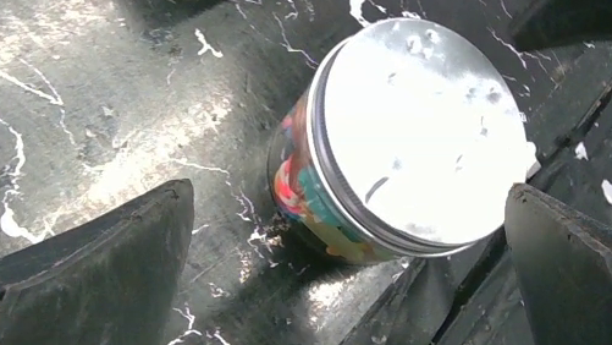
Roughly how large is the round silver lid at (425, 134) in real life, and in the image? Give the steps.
Actual size ~ 8.0 cm
Opposite edges: (372, 24), (476, 240)
Size in pixels = sqrt((476 - 372)**2 + (240 - 24)**2) = 240 px
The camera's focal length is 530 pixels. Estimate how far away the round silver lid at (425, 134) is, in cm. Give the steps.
Distance from the camera = focal length * actual size / size in pixels = 530 * 8.0 / 240 = 17.7 cm
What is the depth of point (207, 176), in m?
0.21
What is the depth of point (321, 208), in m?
0.18
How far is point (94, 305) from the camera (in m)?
0.09
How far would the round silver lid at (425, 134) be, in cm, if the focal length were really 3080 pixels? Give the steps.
Distance from the camera = focal length * actual size / size in pixels = 3080 * 8.0 / 240 = 102.7 cm
